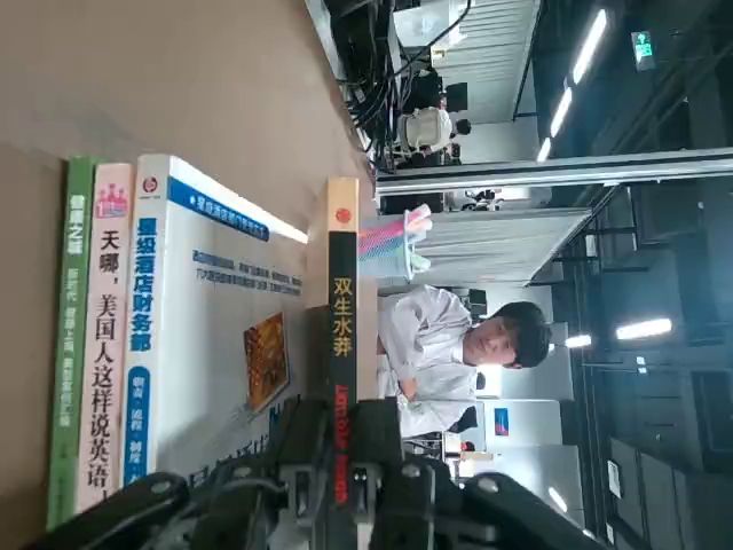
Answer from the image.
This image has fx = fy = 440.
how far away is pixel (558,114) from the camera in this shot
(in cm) 546.1 cm
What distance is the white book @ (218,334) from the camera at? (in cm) 19.6 cm
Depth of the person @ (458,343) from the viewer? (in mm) 1425 mm
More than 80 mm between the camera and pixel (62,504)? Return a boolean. true
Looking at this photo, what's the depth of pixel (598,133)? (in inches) 199.8 in
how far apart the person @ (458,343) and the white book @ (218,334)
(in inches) 50.8 in
